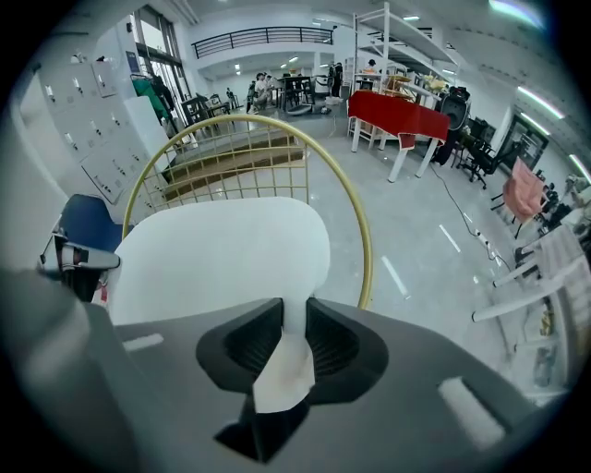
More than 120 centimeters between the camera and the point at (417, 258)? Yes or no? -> no
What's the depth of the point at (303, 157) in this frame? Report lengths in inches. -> 58.9 inches
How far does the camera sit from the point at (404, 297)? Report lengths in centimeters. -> 60.9 centimeters
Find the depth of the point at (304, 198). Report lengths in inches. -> 43.3 inches
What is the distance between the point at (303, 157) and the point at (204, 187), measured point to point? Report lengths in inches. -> 45.7 inches
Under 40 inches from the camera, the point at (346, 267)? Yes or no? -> yes
